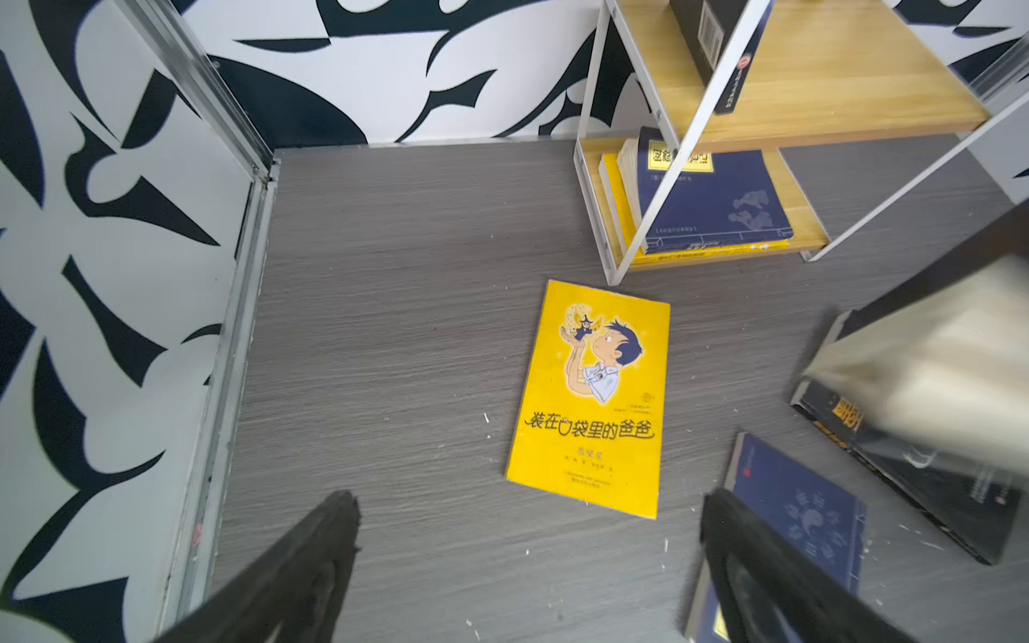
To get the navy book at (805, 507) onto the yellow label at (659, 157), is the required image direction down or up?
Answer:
Up
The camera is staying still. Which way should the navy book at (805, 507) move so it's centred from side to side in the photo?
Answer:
Left
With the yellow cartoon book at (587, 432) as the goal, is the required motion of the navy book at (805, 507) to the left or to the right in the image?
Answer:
Left
